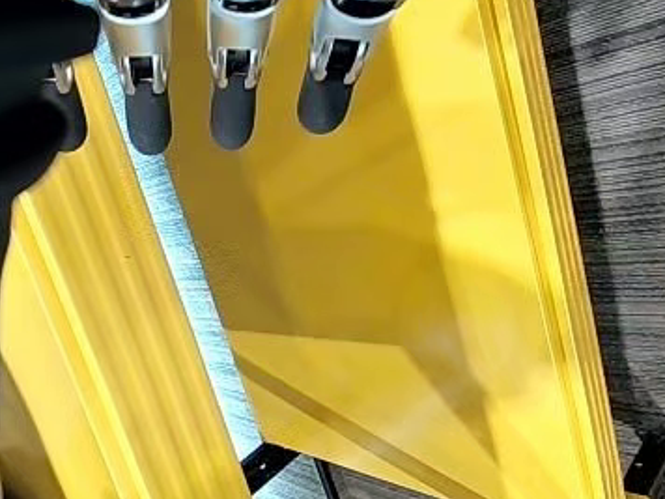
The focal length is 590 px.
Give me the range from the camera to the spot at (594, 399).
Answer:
Roughly 49.7 centimeters from the viewpoint.
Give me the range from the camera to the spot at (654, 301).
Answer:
Roughly 60.4 centimeters from the viewpoint.
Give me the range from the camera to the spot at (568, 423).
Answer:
Roughly 50.1 centimeters from the viewpoint.
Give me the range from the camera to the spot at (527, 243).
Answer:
Roughly 45.7 centimeters from the viewpoint.
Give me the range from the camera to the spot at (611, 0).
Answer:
Roughly 52.2 centimeters from the viewpoint.
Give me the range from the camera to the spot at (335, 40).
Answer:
Roughly 13.3 centimeters from the viewpoint.
